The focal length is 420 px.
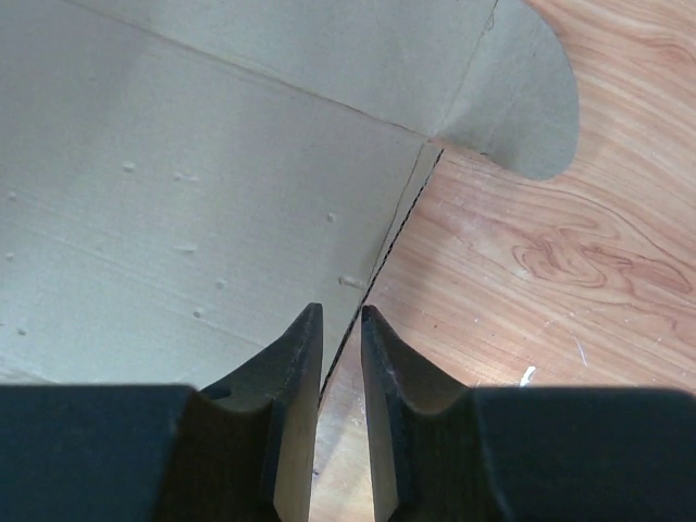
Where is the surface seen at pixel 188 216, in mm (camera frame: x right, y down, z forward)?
(-77, -20, 208)

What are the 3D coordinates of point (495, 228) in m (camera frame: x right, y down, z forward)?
(0.069, -0.013, 0.193)

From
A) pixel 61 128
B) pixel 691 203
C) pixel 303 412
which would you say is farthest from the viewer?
pixel 61 128

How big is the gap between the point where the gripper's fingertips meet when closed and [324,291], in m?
0.07

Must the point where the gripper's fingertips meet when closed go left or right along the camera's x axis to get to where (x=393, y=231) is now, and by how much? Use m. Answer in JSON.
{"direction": "right", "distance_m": 0.029}

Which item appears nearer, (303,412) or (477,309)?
(303,412)

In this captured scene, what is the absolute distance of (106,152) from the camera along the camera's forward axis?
0.662 feet

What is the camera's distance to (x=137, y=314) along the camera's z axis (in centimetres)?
23.3

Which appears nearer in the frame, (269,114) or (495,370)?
(269,114)

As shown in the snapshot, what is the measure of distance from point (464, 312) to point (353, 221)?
2.86 inches

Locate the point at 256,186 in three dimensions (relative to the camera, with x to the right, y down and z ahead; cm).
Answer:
(-4.2, -3.4, 19.8)

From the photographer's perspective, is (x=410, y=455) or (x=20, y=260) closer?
(x=410, y=455)

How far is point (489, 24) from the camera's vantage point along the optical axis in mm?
161

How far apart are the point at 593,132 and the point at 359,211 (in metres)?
0.10

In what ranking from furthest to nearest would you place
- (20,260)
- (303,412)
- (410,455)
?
1. (20,260)
2. (303,412)
3. (410,455)

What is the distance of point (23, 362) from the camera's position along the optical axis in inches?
10.04

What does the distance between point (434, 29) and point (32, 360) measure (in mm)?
285

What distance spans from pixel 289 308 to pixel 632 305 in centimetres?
16.6

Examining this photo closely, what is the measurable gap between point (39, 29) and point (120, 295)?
0.427ft

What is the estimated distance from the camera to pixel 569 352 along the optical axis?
0.21 m

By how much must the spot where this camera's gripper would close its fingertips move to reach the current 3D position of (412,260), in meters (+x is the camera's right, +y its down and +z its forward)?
(0.039, -0.019, 0.056)

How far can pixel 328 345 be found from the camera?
0.23 meters

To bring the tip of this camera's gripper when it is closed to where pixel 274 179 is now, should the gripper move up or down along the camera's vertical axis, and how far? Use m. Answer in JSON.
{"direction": "up", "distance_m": 0.056}

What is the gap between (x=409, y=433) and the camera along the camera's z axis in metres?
0.05

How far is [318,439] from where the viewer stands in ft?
0.85

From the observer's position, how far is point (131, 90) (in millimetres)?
188

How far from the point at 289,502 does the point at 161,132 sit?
0.17m
